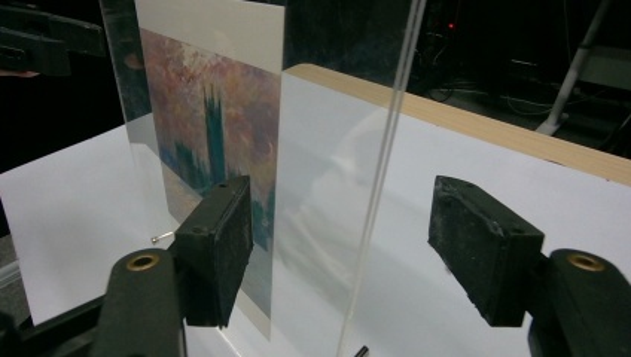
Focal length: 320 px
What is the depth value of the spot at (463,301)? Use cm. A rough figure will do. Answer: 26 cm
How much farther from the camera is the spot at (450,115) than the spot at (399,325)? Use cm. A rough figure will do. Answer: 27 cm
Estimate the camera's range to the spot at (542,63). Use cm. A rough figure will do. Answer: 166 cm
depth of the spot at (63,211)
Use cm. A rough figure will do. Answer: 39 cm
Checking: how far is the spot at (600,267) from my camera right now? Use cm. A rough figure will do. Answer: 6 cm
How far are the spot at (424,43) and the spot at (542,63) from each other? Use cm. A rough figure will do. Answer: 61 cm
How far does the spot at (600,267) sit from the spot at (399,325)? Use cm. A rough figure will do. Answer: 22 cm
